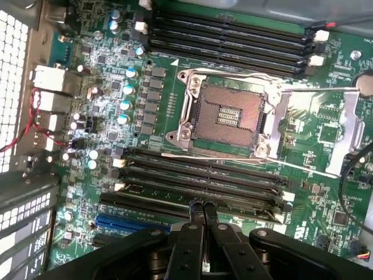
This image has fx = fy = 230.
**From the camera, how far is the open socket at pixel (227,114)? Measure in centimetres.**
The depth is 20.6 centimetres.

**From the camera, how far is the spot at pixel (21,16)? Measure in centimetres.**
The depth is 16.0 centimetres.

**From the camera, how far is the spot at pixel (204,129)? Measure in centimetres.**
The depth is 20.6 centimetres.

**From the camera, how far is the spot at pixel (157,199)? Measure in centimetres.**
The depth is 21.1 centimetres.

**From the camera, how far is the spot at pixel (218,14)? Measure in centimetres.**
The depth is 20.0 centimetres.

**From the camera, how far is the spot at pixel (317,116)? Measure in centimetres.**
The depth is 20.3 centimetres.

